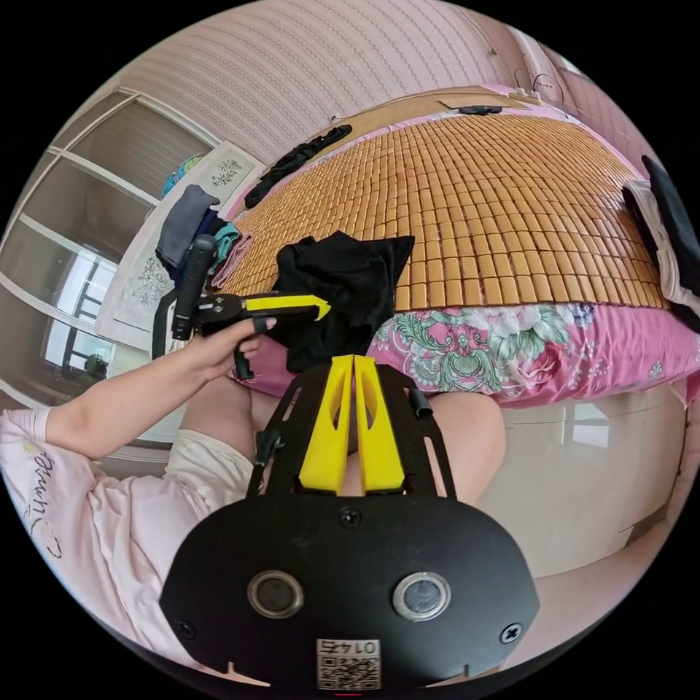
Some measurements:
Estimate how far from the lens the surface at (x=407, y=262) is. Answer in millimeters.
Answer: 299 mm.
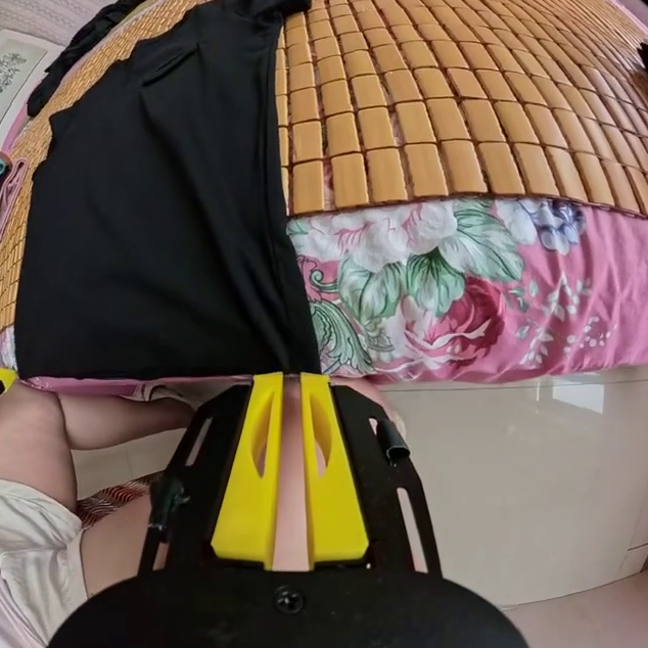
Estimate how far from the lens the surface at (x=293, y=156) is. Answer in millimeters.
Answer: 191 mm.
